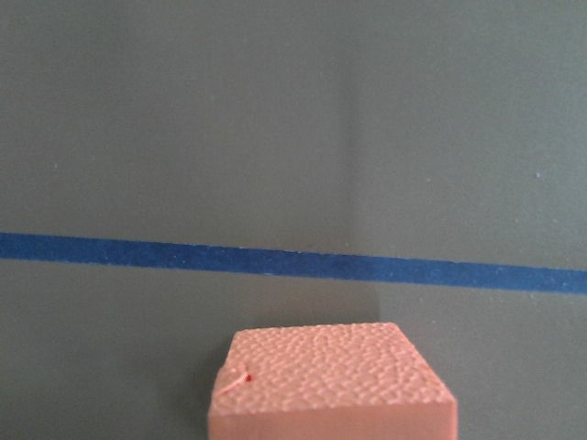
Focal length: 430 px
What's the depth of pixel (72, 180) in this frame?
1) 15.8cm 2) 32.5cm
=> 1
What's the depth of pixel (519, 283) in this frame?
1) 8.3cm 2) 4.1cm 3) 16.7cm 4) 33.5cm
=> 3
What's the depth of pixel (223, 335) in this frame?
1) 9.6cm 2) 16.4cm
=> 2
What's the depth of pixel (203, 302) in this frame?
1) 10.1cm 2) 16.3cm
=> 2
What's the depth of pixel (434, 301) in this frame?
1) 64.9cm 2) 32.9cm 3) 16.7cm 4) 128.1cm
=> 3
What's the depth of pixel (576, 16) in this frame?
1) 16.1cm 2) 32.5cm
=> 1
